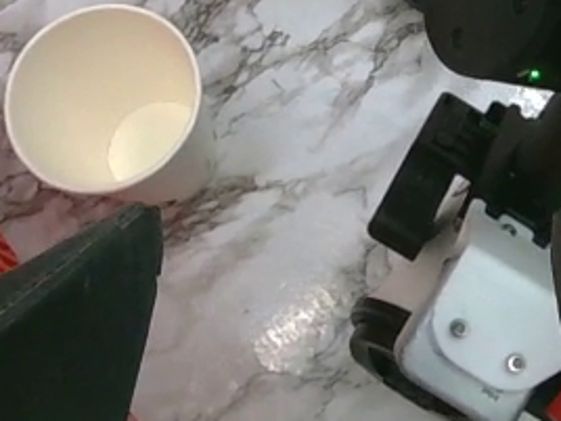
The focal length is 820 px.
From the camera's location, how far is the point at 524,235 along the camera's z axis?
0.932 ft

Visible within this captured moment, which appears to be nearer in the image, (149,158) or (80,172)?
(80,172)

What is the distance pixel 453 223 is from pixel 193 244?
19.0cm

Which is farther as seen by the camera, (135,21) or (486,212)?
(135,21)

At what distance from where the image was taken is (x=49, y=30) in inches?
15.22

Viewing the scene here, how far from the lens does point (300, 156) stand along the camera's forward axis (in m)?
0.475

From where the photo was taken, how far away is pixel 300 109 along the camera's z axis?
18.89 inches

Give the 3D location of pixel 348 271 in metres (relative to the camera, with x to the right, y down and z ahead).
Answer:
(0.038, 0.033, 0.460)

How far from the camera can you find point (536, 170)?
29.6cm

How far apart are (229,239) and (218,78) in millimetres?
96

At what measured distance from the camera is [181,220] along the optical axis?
0.477 metres

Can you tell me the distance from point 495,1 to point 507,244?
8.4 centimetres

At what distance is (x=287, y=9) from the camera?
49.2cm

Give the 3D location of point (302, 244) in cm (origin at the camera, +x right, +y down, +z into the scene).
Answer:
(1.3, 1.8, 46.6)

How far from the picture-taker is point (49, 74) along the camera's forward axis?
0.398 metres

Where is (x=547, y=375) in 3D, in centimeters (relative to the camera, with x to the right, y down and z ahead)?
(7.9, 4.9, 24.2)

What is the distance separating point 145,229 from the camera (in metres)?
0.147

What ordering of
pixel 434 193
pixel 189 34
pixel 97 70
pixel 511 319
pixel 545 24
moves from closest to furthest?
1. pixel 545 24
2. pixel 511 319
3. pixel 434 193
4. pixel 97 70
5. pixel 189 34

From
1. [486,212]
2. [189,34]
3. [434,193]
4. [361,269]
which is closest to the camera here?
[486,212]

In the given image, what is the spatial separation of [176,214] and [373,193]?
0.366 feet

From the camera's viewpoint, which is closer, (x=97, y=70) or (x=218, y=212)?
(x=97, y=70)

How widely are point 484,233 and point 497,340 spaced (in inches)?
1.43

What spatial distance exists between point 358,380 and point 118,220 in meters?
0.332
